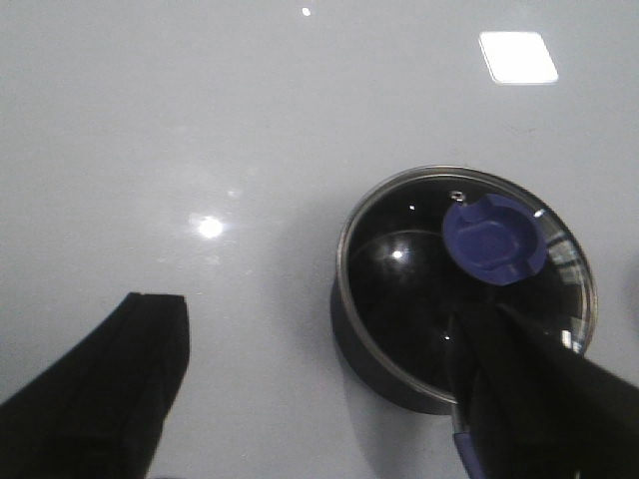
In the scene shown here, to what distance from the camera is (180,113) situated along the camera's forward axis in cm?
48.5

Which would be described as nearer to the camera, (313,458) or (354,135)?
(313,458)

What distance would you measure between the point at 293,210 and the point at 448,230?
0.613ft

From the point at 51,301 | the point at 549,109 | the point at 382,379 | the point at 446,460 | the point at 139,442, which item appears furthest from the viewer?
the point at 549,109

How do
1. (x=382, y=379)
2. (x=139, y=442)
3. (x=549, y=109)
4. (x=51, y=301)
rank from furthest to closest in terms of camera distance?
(x=549, y=109) > (x=51, y=301) > (x=382, y=379) > (x=139, y=442)

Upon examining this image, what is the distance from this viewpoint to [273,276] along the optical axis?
0.409 metres

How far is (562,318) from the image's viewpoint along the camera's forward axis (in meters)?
0.318

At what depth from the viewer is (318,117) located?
50.1 cm

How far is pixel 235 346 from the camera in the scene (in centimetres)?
37.8

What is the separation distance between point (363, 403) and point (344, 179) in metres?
0.201

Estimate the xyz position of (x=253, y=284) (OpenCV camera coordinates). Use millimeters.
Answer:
(-56, 56, 404)

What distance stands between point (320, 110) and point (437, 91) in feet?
0.439

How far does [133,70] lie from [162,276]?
0.235 meters

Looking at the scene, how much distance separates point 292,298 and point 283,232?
62 millimetres

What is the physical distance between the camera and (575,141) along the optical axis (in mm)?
519

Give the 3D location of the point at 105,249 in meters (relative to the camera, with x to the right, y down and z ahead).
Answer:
(-0.177, 0.027, 0.406)

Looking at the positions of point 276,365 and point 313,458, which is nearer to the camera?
point 313,458

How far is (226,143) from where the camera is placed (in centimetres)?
47.3

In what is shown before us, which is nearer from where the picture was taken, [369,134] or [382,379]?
[382,379]

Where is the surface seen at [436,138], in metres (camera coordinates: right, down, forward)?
(0.119, -0.081, 0.502)

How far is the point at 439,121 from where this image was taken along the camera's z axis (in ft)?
1.688

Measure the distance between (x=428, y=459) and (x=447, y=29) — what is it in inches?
18.47

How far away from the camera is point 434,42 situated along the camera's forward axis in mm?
576
